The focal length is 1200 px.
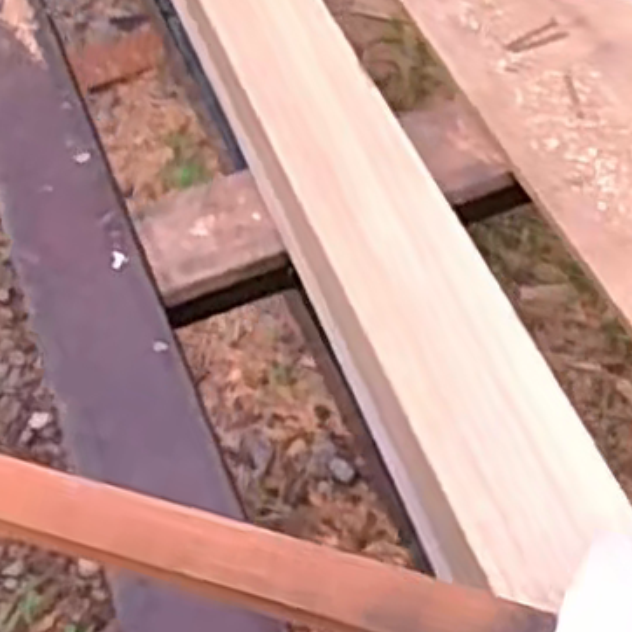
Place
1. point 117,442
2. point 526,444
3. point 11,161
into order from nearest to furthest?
point 526,444
point 117,442
point 11,161

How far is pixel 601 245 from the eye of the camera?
0.822m

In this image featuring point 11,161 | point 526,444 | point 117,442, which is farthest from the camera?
point 11,161

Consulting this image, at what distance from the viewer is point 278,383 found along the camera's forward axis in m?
1.817

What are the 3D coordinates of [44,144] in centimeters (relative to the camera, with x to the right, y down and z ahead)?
(-21.8, -13.9, 97.8)

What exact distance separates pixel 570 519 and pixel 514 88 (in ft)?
1.553

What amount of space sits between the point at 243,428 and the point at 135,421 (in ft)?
3.155

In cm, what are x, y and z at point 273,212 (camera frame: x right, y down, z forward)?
(-3.1, -7.5, 86.9)

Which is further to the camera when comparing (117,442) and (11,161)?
(11,161)

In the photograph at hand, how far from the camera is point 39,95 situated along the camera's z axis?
101.8 centimetres

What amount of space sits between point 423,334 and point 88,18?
203.4 cm

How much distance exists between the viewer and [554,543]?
22.08 inches

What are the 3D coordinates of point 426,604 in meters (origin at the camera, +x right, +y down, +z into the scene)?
(0.048, 0.124, 0.518)

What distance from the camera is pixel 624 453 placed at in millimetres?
1613

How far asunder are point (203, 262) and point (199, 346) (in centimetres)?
99.4

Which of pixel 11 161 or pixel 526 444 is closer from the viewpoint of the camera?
pixel 526 444

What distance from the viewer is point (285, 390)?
5.916 feet

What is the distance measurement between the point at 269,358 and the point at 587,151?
40.59 inches

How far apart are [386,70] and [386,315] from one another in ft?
5.168

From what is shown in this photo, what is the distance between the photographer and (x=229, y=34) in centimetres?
82.8

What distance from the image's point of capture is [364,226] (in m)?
0.705

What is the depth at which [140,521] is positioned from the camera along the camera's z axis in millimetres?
555
